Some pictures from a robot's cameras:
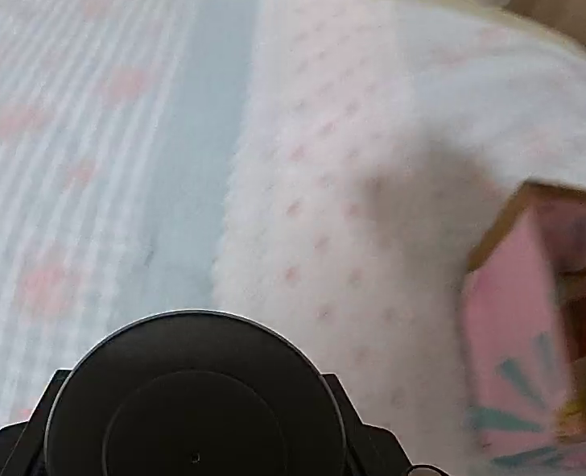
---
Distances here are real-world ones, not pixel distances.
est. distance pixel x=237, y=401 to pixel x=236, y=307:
0.278 m
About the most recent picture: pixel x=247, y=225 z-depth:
0.404 m
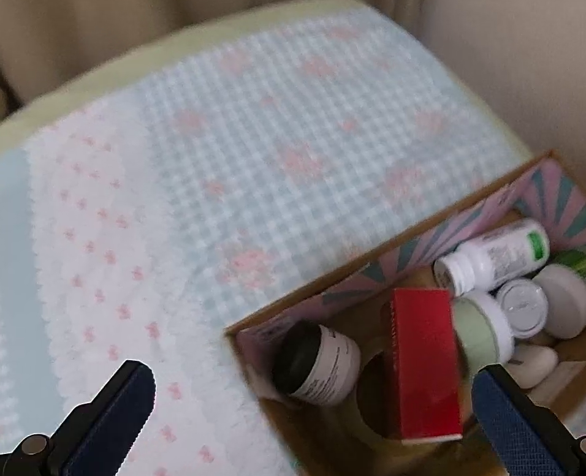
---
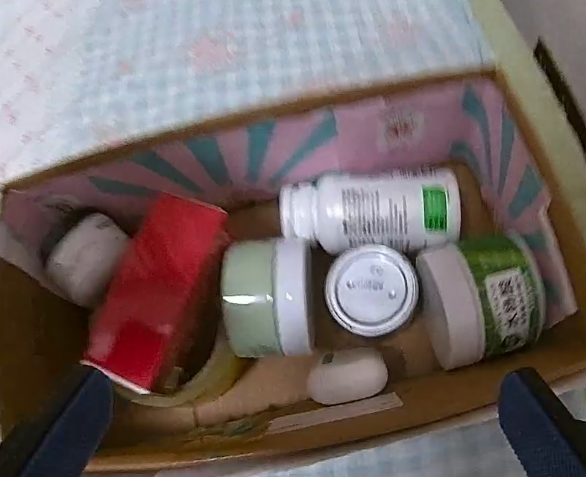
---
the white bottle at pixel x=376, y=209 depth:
0.256 m
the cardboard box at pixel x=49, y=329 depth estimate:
0.263 m
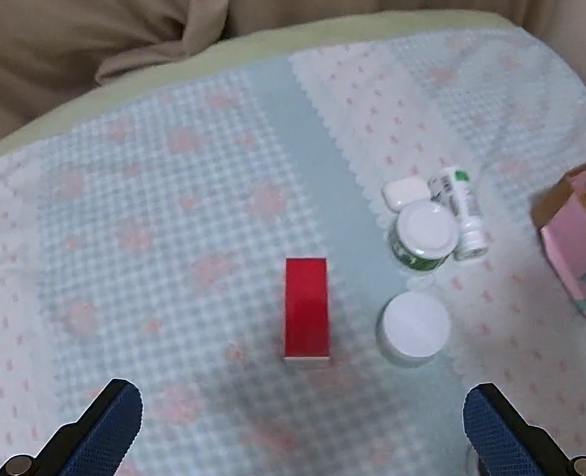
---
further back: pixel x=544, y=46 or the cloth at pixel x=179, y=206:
pixel x=544, y=46
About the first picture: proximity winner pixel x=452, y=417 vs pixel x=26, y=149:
pixel x=452, y=417
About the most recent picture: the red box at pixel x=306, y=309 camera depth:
0.383 m
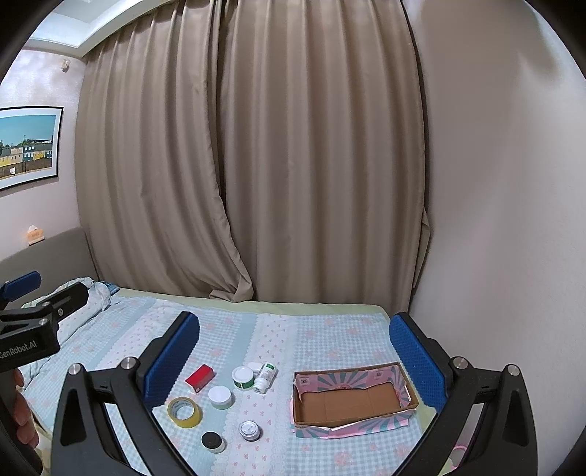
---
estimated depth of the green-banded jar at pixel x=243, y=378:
0.616 m
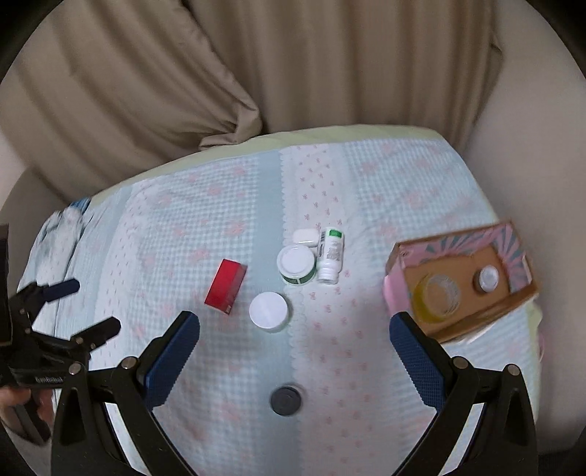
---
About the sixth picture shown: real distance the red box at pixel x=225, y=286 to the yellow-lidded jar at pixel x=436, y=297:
0.413 m
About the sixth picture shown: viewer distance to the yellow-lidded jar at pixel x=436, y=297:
0.365 m
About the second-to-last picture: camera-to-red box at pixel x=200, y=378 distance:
0.606 m
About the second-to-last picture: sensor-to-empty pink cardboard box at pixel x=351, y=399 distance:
0.564 m
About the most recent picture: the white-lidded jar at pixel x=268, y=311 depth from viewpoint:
0.379 m
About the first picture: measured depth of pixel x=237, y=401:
0.085 m
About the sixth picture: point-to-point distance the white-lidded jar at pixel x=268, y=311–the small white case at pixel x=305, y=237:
0.184 m
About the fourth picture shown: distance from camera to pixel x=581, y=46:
0.706 m
